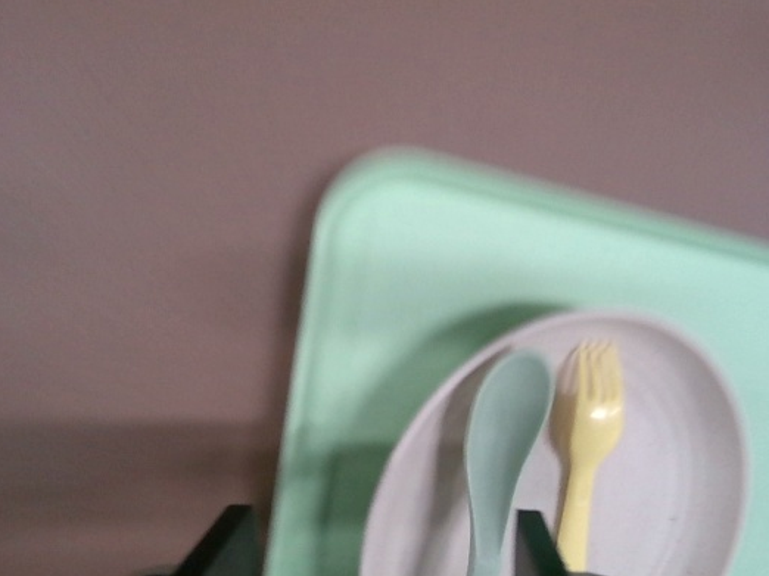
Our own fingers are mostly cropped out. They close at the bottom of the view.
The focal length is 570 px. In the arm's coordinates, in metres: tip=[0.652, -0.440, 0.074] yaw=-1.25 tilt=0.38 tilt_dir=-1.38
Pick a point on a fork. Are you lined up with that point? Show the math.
Fork: pixel (585, 433)
Where the gripper would land: (330, 471)
Error right in the image ≈ 0.108 m
Error up in the image ≈ 0.006 m
Image right, in the arm's axes = (cos(yaw), sin(yaw)) = (cos(-1.25), sin(-1.25)) = (0.315, -0.949)
Image up, in the arm's axes = (-sin(yaw), cos(yaw)) = (0.949, 0.315)
Move = error right · image right + error up · image up = 0.108 · (0.315, -0.949) + 0.006 · (0.949, 0.315) = (0.040, -0.101) m
New position = tip + move = (0.652, -0.440) + (0.040, -0.101) = (0.692, -0.541) m
Length of the move = √(0.040² + (-0.101)²) = 0.109 m
Lined up (within 0.02 m)? 0.109 ≥ 0.02, so no
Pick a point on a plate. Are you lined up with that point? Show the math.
Plate: pixel (679, 464)
Where the gripper would land: (330, 471)
Error right in the image ≈ 0.175 m
Error up in the image ≈ -0.022 m
Image right, in the arm's axes = (cos(yaw), sin(yaw)) = (cos(-1.25), sin(-1.25)) = (0.315, -0.949)
Image up, in the arm's axes = (-sin(yaw), cos(yaw)) = (0.949, 0.315)
Move = error right · image right + error up · image up = 0.175 · (0.315, -0.949) + (-0.022) · (0.949, 0.315) = (0.034, -0.173) m
New position = tip + move = (0.652, -0.440) + (0.034, -0.173) = (0.686, -0.613) m
Length of the move = √(0.034² + (-0.173)²) = 0.176 m
Lined up (within 0.02 m)? 0.176 ≥ 0.02, so no
